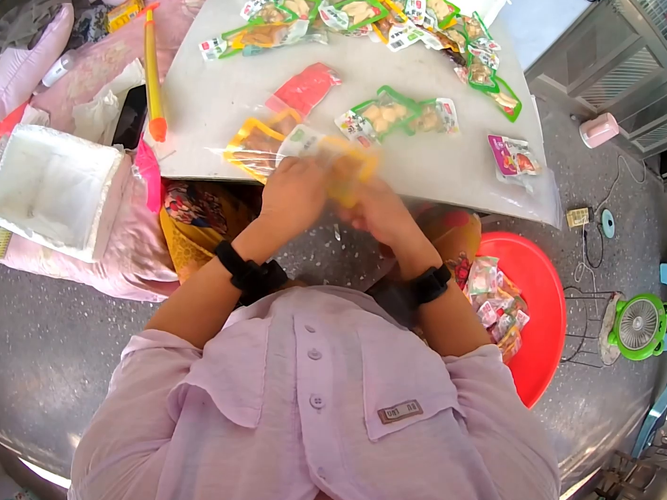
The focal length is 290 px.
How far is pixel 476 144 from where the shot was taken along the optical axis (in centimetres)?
45.1

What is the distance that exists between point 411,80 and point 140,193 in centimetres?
55.1

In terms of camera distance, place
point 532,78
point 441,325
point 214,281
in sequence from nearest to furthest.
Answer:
point 214,281 < point 441,325 < point 532,78

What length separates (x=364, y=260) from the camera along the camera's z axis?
0.911 meters

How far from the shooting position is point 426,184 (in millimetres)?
441

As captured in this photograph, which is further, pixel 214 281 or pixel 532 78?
pixel 532 78

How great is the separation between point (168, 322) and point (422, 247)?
314 mm

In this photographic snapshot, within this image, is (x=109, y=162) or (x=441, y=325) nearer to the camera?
(x=441, y=325)

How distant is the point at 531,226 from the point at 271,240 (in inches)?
42.58

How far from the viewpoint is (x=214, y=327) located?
292 mm

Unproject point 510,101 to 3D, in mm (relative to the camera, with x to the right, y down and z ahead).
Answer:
(381, -314, 473)

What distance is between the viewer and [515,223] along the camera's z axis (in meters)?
0.960

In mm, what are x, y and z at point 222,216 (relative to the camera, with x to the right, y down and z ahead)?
(-202, -61, 498)

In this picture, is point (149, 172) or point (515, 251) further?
point (515, 251)

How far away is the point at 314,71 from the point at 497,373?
0.531 metres

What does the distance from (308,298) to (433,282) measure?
6.21 inches

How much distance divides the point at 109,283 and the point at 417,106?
63.6 centimetres

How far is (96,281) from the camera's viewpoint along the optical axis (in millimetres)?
419

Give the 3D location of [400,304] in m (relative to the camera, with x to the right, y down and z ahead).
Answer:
(0.089, 0.072, 0.377)

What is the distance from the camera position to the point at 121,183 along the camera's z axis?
427mm

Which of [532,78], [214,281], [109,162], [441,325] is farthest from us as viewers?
[532,78]

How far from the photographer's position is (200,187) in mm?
472

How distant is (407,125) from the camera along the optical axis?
0.431m
